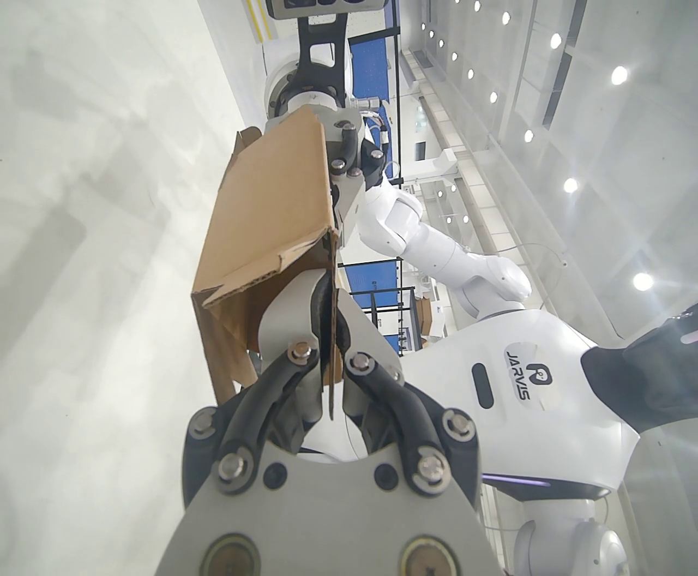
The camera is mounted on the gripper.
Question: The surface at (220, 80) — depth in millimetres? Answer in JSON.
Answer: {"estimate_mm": 446}

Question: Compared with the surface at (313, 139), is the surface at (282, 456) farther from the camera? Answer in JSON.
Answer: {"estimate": false}

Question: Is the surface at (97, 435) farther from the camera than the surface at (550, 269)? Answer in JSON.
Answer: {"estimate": false}

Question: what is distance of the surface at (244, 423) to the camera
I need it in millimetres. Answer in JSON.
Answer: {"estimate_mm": 66}

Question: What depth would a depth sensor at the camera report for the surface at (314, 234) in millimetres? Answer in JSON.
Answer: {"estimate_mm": 96}

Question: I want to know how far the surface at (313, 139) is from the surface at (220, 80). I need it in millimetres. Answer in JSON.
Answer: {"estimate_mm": 479}

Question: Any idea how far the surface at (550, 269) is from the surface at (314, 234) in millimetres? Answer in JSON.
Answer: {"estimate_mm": 5718}

